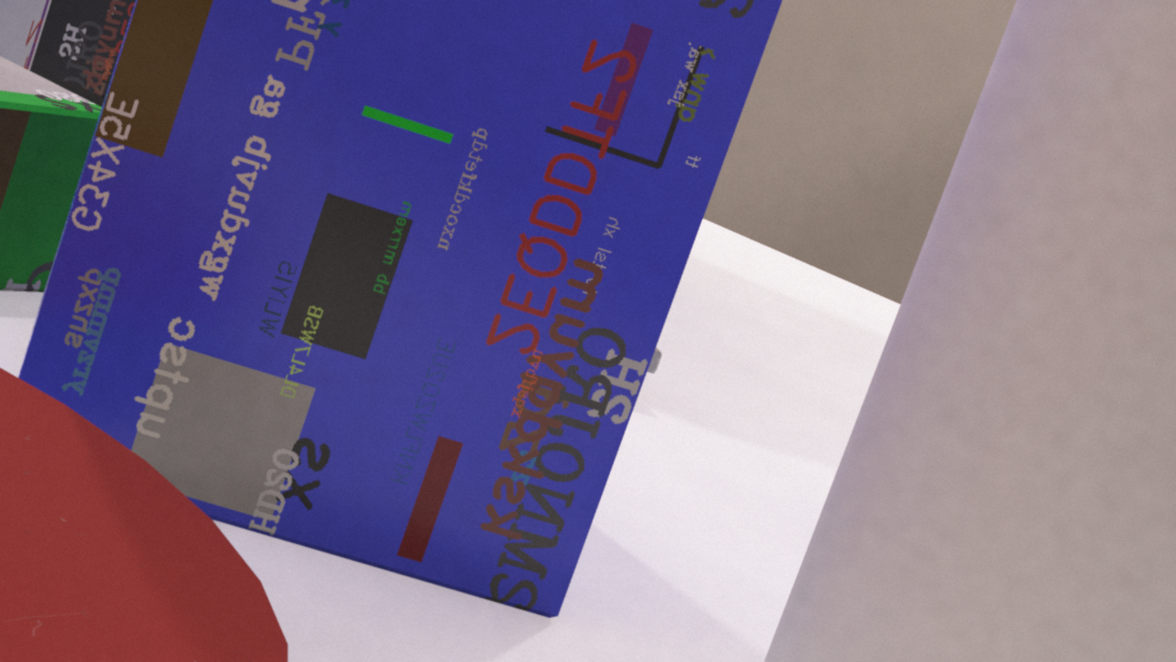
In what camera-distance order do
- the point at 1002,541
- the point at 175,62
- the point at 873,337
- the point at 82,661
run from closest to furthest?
the point at 82,661
the point at 1002,541
the point at 175,62
the point at 873,337

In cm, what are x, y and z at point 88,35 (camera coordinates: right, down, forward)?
(-10.6, -6.2, 57.1)

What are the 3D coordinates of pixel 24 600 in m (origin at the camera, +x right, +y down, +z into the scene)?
(-0.053, 0.025, 0.255)

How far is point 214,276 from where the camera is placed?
0.32 metres

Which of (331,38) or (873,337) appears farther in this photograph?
(873,337)

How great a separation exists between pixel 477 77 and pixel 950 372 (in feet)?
0.25

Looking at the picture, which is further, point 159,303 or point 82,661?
point 159,303

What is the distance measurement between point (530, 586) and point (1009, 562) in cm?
8.8

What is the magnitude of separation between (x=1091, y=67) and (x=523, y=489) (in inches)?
3.97

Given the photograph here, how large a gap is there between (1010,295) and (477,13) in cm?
8.2

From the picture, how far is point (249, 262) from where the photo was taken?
1.059ft

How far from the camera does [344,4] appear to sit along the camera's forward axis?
12.46 inches

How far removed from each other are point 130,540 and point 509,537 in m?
0.07

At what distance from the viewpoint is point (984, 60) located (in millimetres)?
3293

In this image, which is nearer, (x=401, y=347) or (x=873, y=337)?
(x=401, y=347)

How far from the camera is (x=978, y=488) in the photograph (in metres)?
0.27

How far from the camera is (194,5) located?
0.31 m

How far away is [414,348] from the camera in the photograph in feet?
1.08

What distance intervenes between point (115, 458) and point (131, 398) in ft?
0.12

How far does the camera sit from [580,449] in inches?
13.13

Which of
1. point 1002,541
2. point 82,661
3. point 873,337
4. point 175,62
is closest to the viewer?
point 82,661

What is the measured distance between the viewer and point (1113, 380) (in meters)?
0.26

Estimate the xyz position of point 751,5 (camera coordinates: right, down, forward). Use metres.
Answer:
(0.019, -0.039, 0.322)
